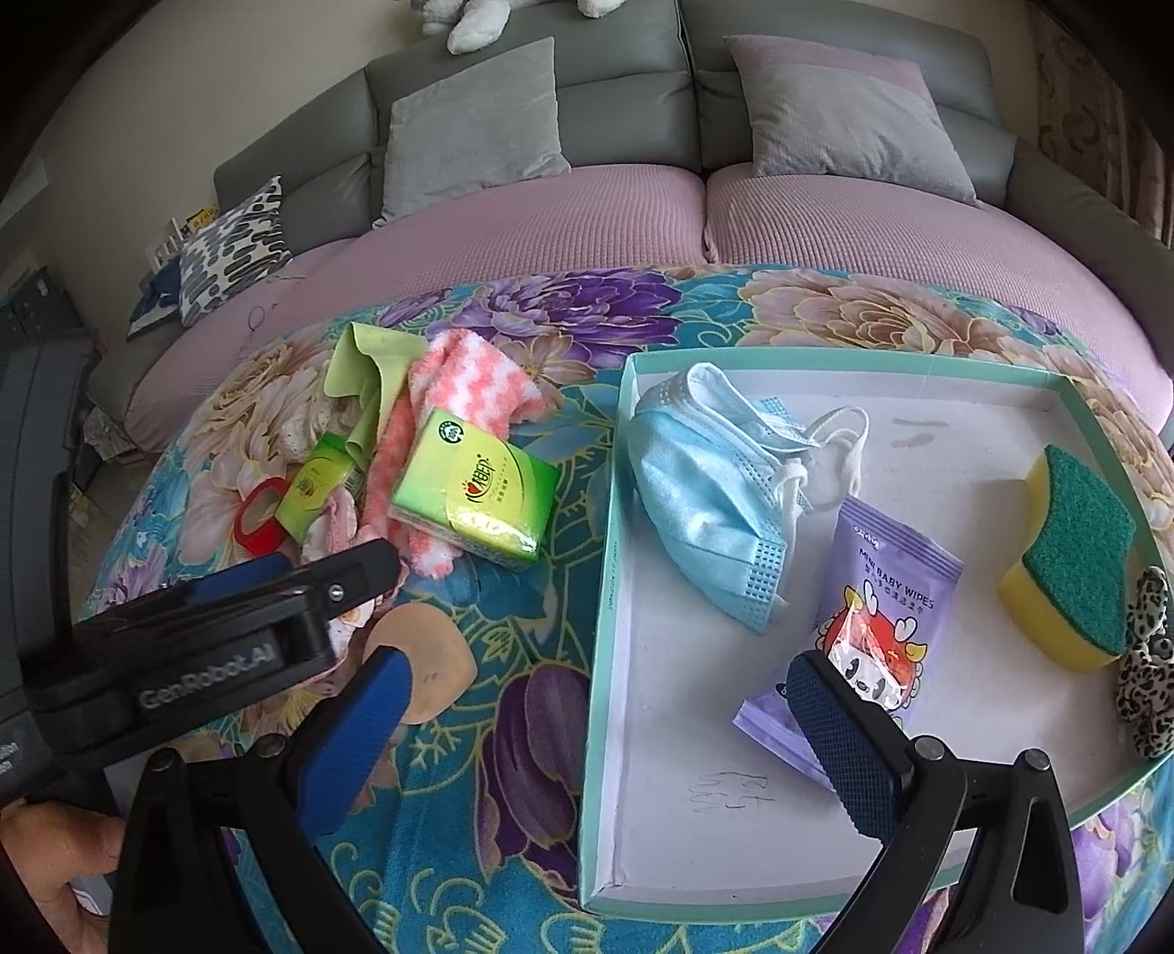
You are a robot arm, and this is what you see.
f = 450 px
Operator: What is the camera-relative position of the pleated blue face mask, in mm, with the axes x right, y down, z forward?
Robot: (46, -18, 162)
Operator: Camera-frame coordinates of the green tissue pack (x right, y down, z forward), in mm?
Robot: (-49, -12, 173)
